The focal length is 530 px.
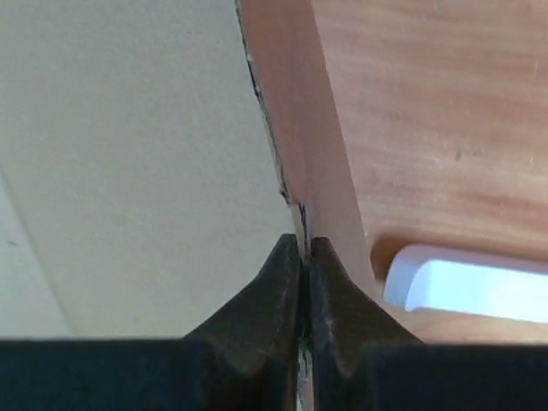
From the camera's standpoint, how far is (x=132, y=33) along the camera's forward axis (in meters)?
0.23

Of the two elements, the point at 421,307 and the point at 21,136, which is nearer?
the point at 21,136

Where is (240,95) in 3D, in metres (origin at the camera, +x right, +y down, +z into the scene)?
(-0.015, -0.050, 0.239)

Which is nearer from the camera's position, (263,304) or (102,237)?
(263,304)

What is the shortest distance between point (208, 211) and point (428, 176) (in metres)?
0.12

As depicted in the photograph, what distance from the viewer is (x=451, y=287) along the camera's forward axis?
0.28 meters

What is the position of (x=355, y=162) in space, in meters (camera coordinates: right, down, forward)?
(0.043, -0.023, 0.275)

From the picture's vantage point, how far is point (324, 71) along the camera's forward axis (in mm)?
259

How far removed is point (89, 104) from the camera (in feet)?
0.81

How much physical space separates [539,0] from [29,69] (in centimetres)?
24.6

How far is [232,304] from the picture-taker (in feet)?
0.32

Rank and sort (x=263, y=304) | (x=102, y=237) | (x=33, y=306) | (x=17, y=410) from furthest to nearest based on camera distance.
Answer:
1. (x=33, y=306)
2. (x=102, y=237)
3. (x=263, y=304)
4. (x=17, y=410)

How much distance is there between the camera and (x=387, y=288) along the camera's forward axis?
0.28 meters

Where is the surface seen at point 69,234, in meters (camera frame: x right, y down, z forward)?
(-0.100, 0.014, 0.270)

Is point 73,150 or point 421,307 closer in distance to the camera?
point 73,150

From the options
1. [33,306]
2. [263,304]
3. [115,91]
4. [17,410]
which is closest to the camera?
[17,410]

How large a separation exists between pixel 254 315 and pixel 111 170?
0.601ft

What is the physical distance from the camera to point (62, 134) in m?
0.25

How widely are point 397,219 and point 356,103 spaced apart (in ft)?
0.23

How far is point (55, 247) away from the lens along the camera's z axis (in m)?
0.27

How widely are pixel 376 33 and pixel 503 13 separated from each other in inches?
2.59

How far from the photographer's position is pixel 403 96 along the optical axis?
26.5cm

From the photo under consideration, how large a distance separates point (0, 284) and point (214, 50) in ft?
0.54
